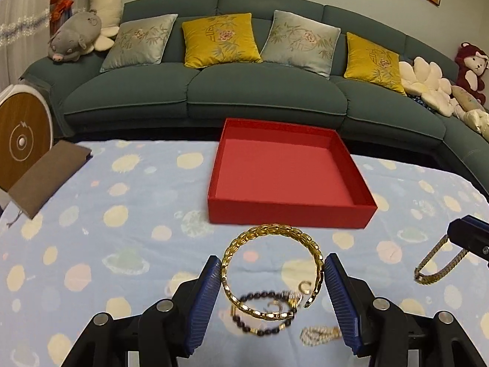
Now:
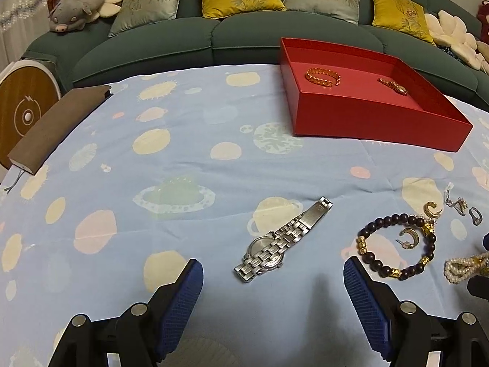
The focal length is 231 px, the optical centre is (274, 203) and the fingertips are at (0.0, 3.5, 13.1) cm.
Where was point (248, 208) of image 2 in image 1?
[167, 277]
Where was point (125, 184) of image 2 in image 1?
[97, 248]
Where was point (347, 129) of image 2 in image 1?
[252, 219]
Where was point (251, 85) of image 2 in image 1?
[194, 168]
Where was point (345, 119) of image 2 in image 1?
[245, 215]
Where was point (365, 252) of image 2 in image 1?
[234, 315]
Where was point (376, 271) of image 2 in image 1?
[240, 328]
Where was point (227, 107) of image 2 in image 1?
[171, 191]
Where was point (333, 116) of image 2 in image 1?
[236, 212]
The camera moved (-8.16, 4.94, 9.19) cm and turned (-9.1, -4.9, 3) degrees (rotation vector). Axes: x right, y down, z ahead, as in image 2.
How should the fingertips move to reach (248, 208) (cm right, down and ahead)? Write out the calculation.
Match in image 1: (167, 277)
Lens distortion: too large to triangulate
Depth ≈ 17.1 cm
Right of the camera = (x − centre x) × depth / focal length = (248 − 274) × 17.1 / 231 = -1.9 cm
Down from the camera = (y − centre y) × depth / focal length = (208 − 203) × 17.1 / 231 = 0.4 cm
Offset = (right, down, depth) − fingertips = (-1.9, 0.4, 17.1) − (0.0, 3.5, 13.1) = (-1.9, -3.1, 4.0) cm
Would closing now pinch that exact spot? no
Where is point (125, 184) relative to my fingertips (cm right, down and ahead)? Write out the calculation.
Match in image 1: (97, 248)
Lens distortion: too large to triangulate
Depth ≈ 17.9 cm
Right of the camera ≈ -13.6 cm
Down from the camera ≈ -1.7 cm
Offset = (right, down, depth) − fingertips = (-13.6, -1.7, 17.9) − (0.0, 3.5, 13.1) = (-13.6, -5.2, 4.8) cm
Would closing now pinch that exact spot? no
